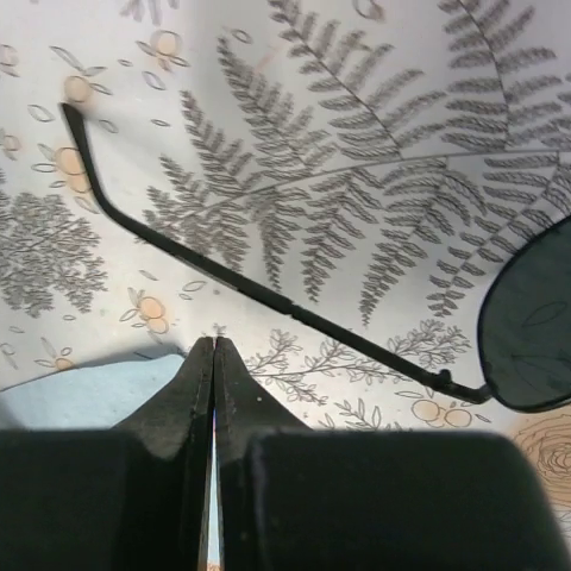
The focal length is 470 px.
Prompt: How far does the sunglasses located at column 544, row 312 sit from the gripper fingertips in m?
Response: about 0.098 m

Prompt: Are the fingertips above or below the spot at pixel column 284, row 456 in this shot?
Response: above

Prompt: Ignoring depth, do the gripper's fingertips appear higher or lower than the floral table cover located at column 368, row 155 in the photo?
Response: lower

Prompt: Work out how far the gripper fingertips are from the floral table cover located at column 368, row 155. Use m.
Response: about 0.074 m

